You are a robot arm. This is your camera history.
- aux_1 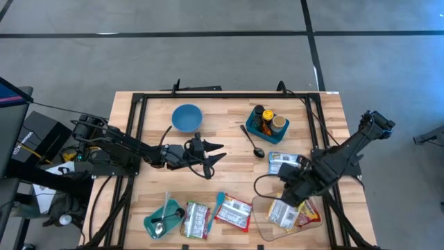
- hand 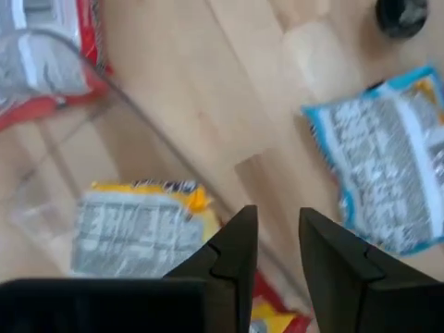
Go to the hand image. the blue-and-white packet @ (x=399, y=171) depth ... 8.0 inches
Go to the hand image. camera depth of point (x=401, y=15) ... 8.3 inches
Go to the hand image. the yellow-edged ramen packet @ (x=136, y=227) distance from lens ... 7.3 inches
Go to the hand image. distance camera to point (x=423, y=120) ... 8.1 inches
